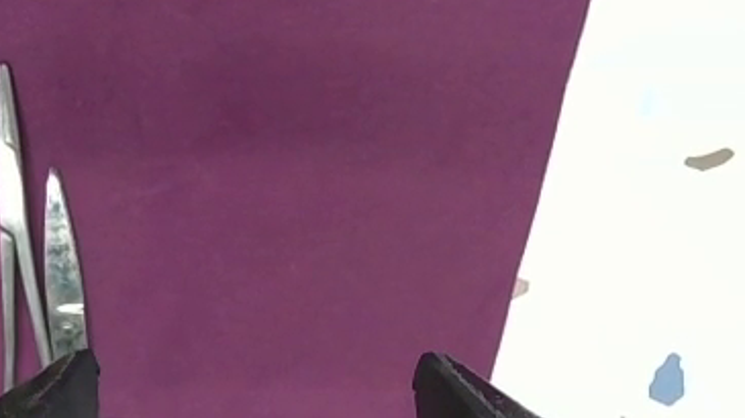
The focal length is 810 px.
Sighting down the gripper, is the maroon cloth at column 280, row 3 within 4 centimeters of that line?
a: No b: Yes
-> b
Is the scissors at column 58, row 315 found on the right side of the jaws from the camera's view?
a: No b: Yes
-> a
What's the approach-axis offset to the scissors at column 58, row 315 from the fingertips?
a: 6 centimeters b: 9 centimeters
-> a
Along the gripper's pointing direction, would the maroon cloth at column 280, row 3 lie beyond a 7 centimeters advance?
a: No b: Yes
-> b
